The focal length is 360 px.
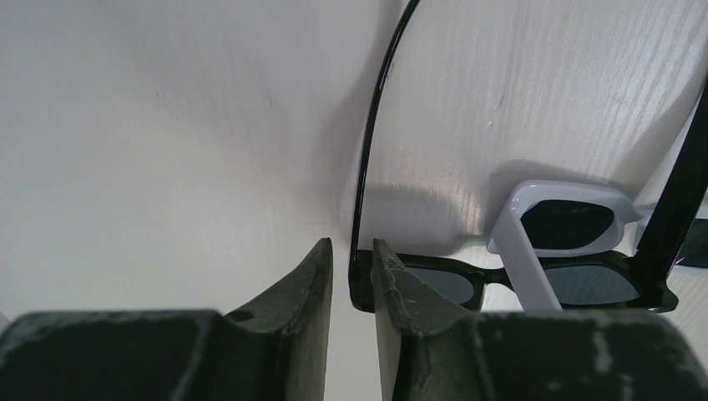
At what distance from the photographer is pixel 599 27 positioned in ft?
0.42

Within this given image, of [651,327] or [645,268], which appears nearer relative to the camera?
[651,327]

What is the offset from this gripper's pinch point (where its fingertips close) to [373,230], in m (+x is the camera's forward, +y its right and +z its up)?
(0.036, 0.011, 0.004)

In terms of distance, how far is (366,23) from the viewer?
12.9cm

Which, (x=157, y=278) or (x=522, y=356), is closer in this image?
(x=522, y=356)

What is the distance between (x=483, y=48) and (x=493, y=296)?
132 mm

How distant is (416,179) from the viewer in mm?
167

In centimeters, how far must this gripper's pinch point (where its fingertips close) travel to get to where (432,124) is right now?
6.1

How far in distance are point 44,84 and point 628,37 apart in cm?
22.4

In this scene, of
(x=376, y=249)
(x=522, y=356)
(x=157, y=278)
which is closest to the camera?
(x=522, y=356)

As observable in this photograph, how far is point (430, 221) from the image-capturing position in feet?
0.60

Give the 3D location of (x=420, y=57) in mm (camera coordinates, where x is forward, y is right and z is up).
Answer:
(136, 24, 55)

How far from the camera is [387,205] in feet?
0.58

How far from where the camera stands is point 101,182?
0.17 meters

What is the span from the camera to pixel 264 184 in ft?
0.55

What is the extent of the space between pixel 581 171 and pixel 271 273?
16.6cm

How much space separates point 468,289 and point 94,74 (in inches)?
7.45

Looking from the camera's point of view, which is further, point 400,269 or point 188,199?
point 188,199

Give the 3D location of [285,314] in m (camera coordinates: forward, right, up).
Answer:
(0.072, -0.014, -0.022)

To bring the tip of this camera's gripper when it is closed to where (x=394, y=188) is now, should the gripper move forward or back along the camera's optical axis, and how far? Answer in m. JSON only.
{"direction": "forward", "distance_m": 0.021}

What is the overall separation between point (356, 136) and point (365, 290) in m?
0.07

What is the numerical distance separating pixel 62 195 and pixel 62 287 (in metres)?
0.07

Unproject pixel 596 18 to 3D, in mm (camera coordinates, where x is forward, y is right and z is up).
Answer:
(128, 86, 66)

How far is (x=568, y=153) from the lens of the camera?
0.16m

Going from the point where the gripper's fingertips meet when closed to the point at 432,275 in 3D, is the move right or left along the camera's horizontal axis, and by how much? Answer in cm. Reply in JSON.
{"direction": "right", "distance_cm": 4.1}

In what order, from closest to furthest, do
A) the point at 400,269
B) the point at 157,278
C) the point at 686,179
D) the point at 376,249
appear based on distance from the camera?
the point at 400,269 < the point at 376,249 < the point at 686,179 < the point at 157,278

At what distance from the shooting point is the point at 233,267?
7.92 inches
